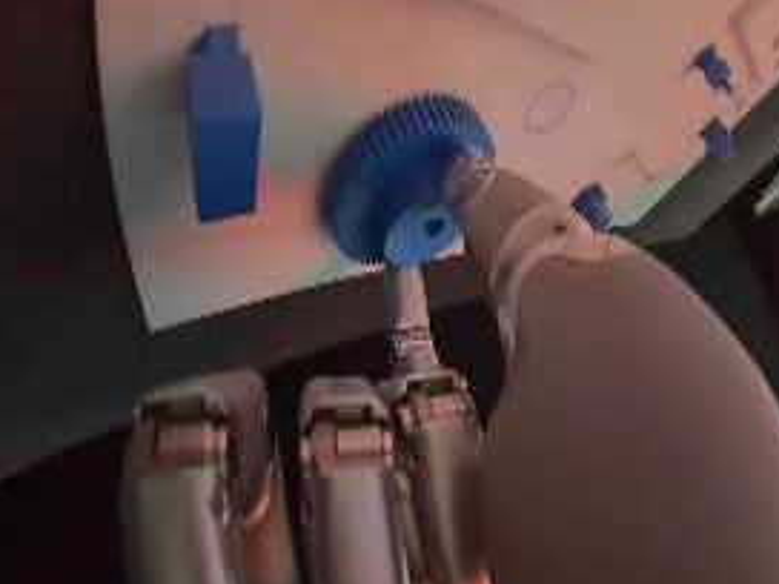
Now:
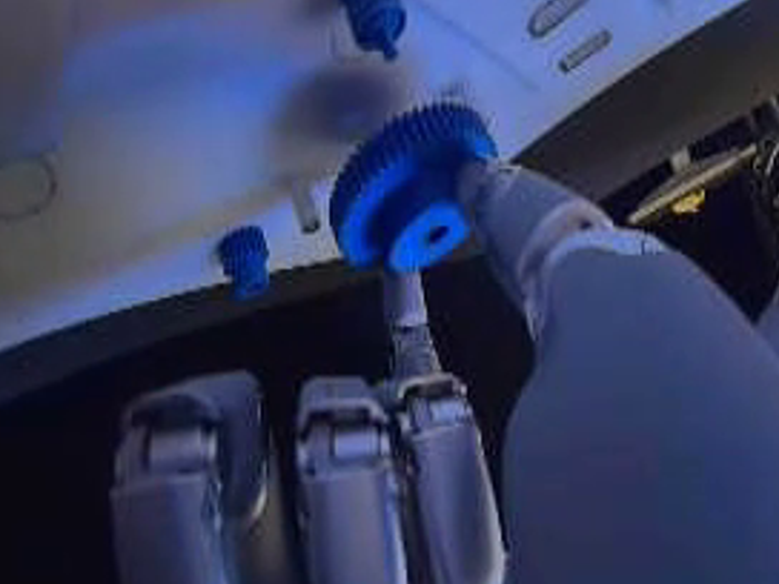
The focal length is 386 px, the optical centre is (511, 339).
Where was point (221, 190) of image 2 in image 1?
[609, 146]
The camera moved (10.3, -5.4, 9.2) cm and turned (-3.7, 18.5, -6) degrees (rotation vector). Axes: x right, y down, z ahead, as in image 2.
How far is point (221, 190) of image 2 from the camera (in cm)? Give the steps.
Same point in image 1: (609, 146)
Lens distortion: too large to triangulate
Depth ~ 11.2 cm
